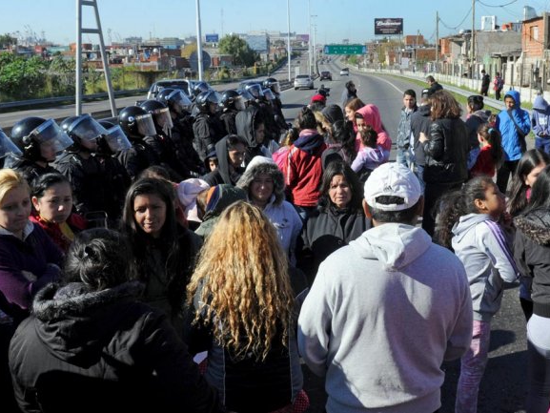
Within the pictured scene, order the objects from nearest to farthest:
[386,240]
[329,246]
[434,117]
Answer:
[386,240], [329,246], [434,117]

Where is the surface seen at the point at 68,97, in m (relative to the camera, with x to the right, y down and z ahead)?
(-12.34, -6.48, 39.18)

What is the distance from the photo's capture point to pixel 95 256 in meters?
2.26

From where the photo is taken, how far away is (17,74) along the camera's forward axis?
131ft

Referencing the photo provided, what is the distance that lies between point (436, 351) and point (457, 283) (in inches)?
11.3

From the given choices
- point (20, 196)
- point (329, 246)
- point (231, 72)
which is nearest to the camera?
point (20, 196)

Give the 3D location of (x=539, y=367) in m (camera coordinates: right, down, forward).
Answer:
(1.41, 0.86, 3.58)

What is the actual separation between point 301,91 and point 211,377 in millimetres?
49258

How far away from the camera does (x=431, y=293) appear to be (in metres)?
2.57

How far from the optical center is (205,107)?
35.3ft

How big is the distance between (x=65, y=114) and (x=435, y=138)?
25338 mm

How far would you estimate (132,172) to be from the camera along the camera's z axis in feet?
22.2

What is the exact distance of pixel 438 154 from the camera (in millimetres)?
6844

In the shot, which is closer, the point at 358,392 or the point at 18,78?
the point at 358,392

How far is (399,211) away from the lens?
106 inches

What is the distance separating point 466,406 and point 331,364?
1577 mm

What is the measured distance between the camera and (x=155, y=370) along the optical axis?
215 cm

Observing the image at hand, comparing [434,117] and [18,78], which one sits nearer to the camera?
[434,117]

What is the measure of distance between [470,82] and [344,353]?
5006 centimetres

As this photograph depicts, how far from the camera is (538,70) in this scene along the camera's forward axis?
130ft

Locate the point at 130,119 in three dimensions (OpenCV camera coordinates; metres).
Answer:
(-1.61, -0.96, 7.32)

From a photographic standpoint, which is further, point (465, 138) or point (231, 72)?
point (231, 72)

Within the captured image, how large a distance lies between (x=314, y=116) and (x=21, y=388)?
601 centimetres
